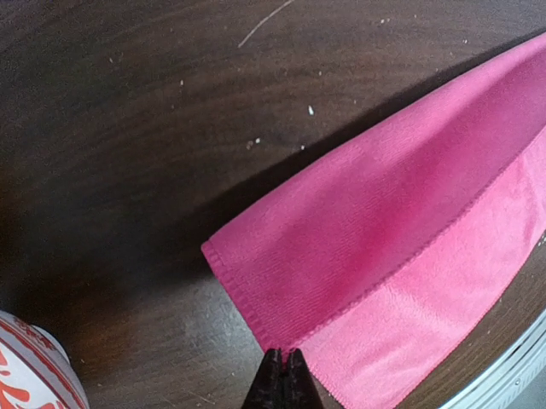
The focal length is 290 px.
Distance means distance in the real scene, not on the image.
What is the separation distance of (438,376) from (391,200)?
0.181 m

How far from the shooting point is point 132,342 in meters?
0.141

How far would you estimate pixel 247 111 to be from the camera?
0.143 m

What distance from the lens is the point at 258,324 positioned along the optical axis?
0.356 feet

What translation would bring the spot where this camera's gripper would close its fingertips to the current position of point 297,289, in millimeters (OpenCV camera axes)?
(6, -21, 23)

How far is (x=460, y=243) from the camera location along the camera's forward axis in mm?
185

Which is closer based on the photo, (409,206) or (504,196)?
(409,206)

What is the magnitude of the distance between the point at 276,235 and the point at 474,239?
16.4 cm

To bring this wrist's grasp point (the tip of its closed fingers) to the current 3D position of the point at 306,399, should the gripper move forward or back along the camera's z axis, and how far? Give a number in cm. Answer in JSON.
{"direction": "back", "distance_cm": 3.1}

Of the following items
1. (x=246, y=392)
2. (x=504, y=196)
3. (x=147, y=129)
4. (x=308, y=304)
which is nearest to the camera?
(x=308, y=304)

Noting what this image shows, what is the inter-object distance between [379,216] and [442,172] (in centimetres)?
5.8

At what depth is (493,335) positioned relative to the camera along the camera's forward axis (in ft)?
0.706

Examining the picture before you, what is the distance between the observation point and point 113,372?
140mm

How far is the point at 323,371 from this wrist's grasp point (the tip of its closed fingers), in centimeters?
9.4

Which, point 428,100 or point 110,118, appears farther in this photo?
point 428,100

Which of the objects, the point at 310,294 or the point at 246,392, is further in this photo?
the point at 246,392

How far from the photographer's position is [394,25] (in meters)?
0.158

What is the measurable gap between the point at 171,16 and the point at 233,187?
0.105m

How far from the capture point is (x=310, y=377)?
0.072m

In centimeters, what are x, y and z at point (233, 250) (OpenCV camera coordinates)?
(-2.2, 1.7, 13.2)

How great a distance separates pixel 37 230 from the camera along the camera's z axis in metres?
0.123

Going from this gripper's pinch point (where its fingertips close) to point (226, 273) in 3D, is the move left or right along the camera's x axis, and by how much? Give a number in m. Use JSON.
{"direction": "left", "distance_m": 0.025}

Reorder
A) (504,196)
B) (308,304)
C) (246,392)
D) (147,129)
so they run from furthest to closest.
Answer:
(504,196) → (246,392) → (147,129) → (308,304)

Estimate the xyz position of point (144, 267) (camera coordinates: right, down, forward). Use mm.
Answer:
(-72, 29, 140)

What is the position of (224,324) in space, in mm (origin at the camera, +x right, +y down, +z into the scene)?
(-31, 63, 153)

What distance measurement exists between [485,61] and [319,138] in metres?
0.181

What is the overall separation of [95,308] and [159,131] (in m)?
0.106
